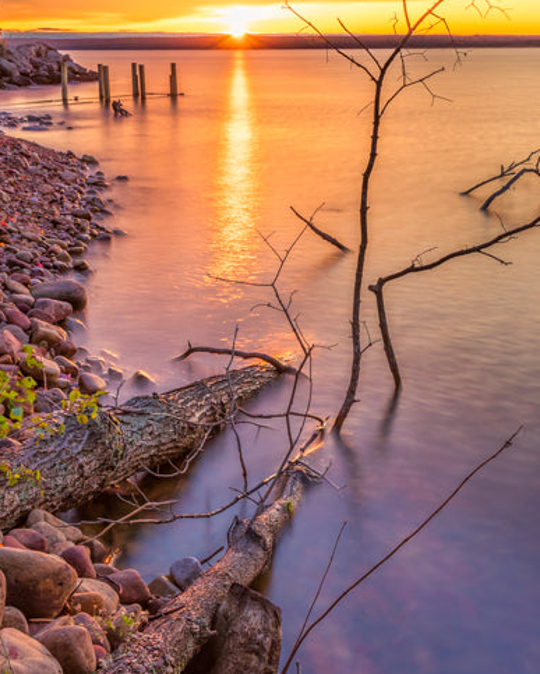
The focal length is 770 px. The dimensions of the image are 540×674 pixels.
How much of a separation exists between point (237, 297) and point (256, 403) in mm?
4016

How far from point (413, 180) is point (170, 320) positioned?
13718 millimetres

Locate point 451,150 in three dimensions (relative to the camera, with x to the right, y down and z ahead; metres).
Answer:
(6.60, -6.82, 28.09)

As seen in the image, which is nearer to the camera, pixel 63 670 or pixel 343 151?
pixel 63 670

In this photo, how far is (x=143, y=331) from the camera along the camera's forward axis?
32.2ft

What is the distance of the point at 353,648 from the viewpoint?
480cm

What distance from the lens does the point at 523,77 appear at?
249 ft

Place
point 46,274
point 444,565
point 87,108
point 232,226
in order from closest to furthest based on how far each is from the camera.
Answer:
point 444,565 → point 46,274 → point 232,226 → point 87,108

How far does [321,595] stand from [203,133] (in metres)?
29.3

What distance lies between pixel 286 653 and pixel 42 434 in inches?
80.4

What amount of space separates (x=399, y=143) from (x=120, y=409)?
25.9 metres

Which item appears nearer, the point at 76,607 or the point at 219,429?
the point at 76,607

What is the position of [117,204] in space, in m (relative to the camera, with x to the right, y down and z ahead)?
(-3.45, -3.01, 17.23)

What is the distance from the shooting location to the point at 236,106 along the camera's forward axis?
149 feet

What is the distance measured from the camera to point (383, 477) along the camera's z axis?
22.2ft

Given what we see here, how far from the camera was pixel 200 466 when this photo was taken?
6542mm

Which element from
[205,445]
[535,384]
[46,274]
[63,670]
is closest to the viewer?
[63,670]

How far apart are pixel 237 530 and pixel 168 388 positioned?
2939mm

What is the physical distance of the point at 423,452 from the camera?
7.22 meters

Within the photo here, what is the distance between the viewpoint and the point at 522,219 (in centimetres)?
1753

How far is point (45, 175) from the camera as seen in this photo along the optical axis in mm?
16582

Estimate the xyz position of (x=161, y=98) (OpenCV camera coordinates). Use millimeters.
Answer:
(-6990, -15335, 48634)
